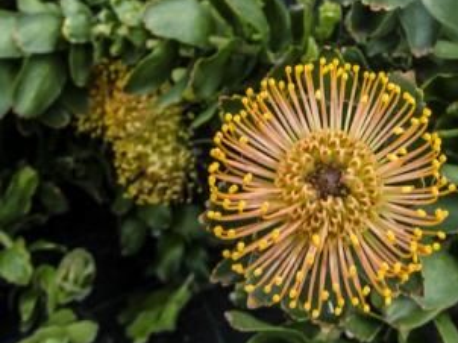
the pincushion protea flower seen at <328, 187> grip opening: 10.1 cm.
